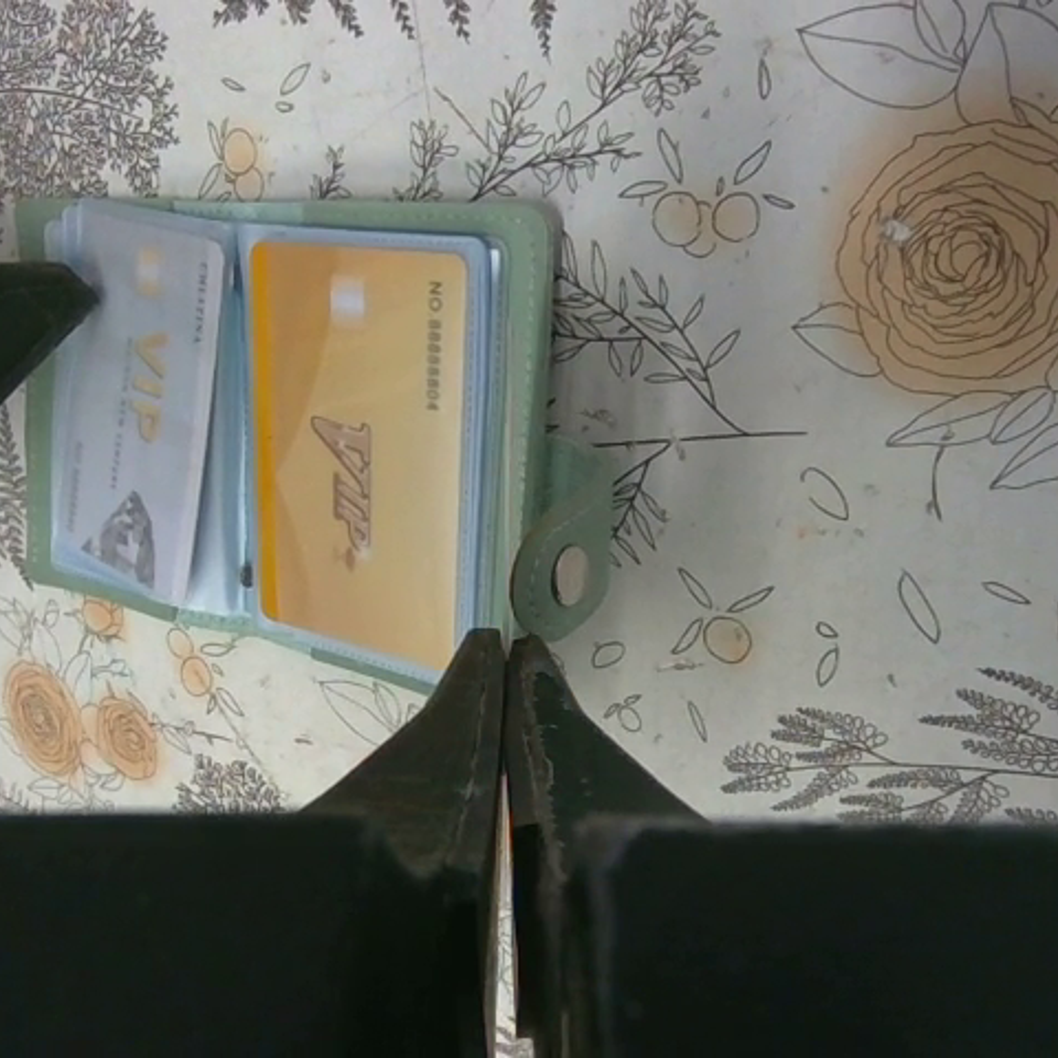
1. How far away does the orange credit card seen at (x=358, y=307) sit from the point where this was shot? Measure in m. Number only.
0.19
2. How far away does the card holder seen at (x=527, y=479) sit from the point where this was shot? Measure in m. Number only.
0.19
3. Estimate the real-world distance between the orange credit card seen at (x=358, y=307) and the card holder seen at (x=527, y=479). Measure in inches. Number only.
2
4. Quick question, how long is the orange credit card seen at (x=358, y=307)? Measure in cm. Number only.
8
